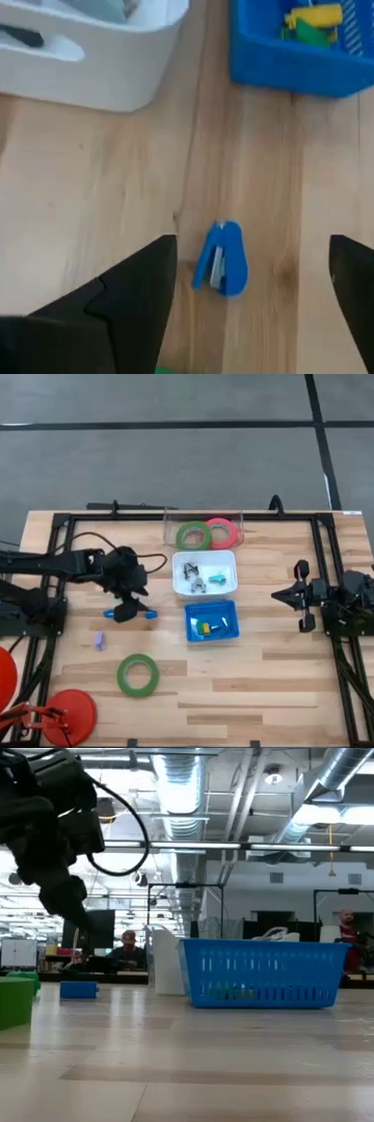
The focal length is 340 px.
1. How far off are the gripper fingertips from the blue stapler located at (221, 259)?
~7.5 centimeters
